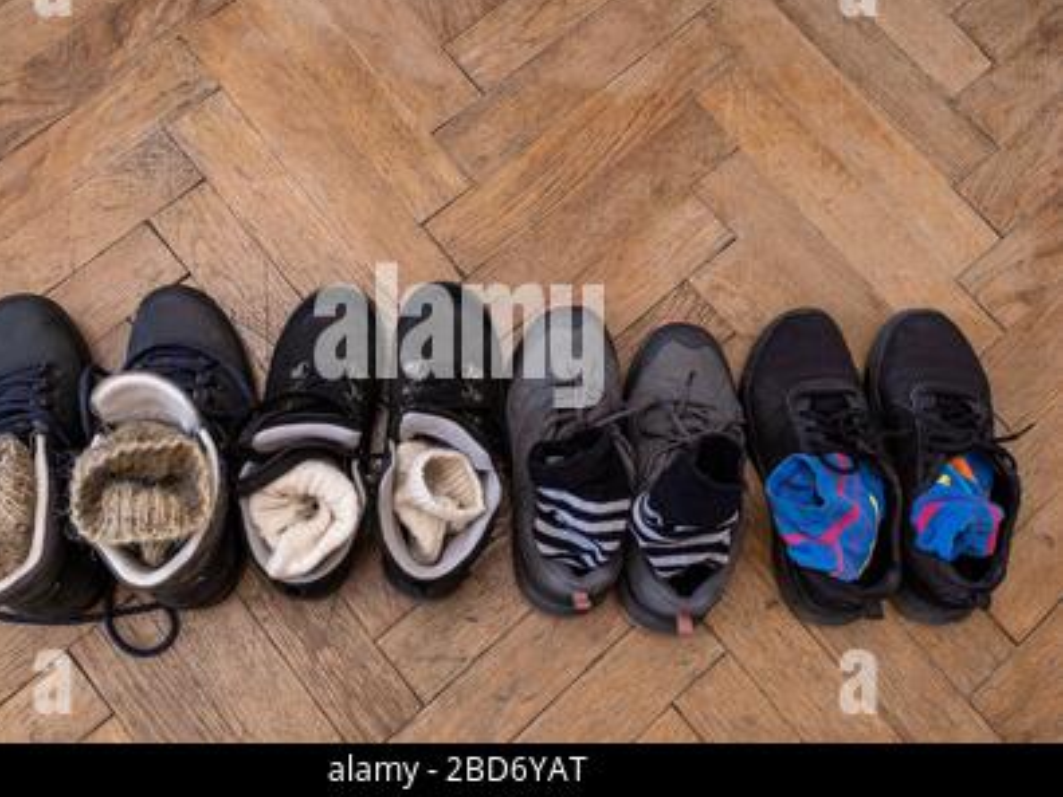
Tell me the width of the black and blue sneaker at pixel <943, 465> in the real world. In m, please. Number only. 0.10
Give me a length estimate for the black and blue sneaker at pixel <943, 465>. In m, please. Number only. 0.28
